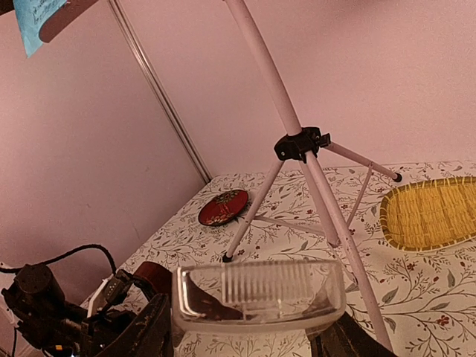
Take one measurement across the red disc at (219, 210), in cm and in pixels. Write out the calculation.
Actual span ≈ 15.3 cm
Edges: (203, 224), (244, 191)
Apparent span = sqrt((244 - 203)^2 + (224 - 191)^2) = 53 px
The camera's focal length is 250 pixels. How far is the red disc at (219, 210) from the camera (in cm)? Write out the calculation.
Distance from the camera = focal length * actual span / apparent span = 250 * 15.3 / 53 = 72.2 cm
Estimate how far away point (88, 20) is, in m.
0.67
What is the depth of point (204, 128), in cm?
88.1
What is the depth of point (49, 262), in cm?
58.8
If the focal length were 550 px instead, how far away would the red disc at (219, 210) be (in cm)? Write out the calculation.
Distance from the camera = focal length * actual span / apparent span = 550 * 15.3 / 53 = 158.8 cm
